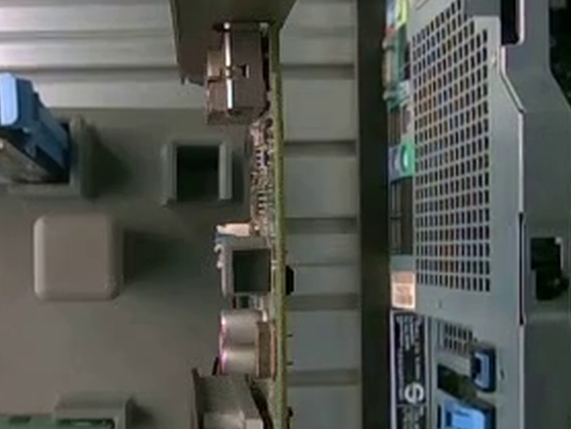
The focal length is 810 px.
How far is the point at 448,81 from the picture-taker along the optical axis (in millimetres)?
331

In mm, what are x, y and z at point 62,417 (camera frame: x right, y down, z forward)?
(-107, 98, 374)

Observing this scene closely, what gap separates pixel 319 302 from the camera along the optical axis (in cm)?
42.3

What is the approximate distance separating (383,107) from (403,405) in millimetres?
149

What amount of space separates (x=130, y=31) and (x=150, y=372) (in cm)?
17.5

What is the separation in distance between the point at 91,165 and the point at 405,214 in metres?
0.15

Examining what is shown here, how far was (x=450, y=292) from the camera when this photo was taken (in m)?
0.33

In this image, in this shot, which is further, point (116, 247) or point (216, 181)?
point (216, 181)

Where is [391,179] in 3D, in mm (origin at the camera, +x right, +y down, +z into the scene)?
(51, -16, 407)

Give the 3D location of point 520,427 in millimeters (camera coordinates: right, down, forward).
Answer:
(74, 68, 261)

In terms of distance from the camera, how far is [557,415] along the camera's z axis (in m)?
0.26

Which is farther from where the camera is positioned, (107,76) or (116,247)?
(107,76)

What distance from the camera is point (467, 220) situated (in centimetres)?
31.1

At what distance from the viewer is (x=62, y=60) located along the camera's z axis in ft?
1.35

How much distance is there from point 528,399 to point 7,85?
0.627ft

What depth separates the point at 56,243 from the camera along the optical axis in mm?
266

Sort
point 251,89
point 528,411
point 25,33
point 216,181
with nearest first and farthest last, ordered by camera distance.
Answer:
point 251,89 < point 528,411 < point 216,181 < point 25,33

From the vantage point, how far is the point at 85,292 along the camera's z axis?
266mm

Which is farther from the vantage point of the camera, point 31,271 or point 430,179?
point 31,271

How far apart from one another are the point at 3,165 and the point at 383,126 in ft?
0.63

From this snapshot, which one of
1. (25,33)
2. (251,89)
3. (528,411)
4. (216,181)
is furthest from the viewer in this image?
(25,33)

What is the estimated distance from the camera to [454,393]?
39.3 centimetres

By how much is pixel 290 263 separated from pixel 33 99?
0.630ft
